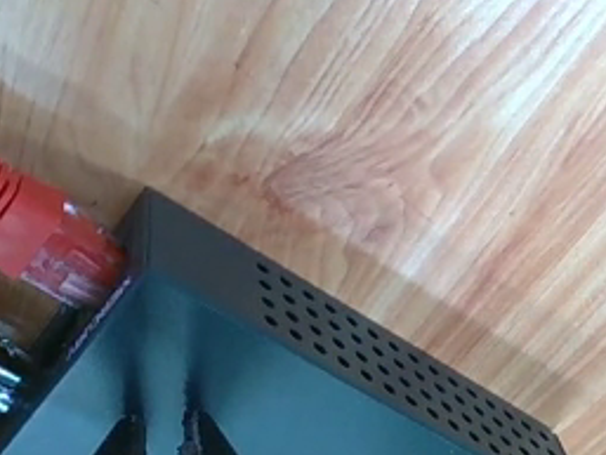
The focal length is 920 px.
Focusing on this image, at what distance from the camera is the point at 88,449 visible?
146mm

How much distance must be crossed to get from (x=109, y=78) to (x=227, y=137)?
0.069 feet

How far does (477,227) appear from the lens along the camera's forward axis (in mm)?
164

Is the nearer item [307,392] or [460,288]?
[307,392]

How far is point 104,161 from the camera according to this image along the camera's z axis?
0.148 m

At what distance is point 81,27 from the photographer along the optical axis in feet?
0.447

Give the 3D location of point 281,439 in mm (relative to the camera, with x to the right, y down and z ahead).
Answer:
(-4, 35, 150)

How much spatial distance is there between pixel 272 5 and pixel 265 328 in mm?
48

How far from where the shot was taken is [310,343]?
14.6cm

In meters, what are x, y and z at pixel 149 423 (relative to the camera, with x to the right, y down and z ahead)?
(-0.025, 0.032, 0.144)

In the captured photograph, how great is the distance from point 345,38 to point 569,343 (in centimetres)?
7.6

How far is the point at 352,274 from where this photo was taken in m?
0.165

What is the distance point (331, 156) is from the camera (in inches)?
6.02

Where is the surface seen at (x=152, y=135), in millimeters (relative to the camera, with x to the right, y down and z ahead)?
(-24, -15, 147)

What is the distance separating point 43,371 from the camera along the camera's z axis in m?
0.146

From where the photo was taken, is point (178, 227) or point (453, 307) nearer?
point (178, 227)

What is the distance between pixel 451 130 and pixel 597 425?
0.077 meters

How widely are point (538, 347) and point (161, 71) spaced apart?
89 mm

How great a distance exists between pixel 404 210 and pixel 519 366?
4.4 centimetres

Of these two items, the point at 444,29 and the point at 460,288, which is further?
the point at 460,288

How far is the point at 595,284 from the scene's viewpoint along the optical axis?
0.173 meters
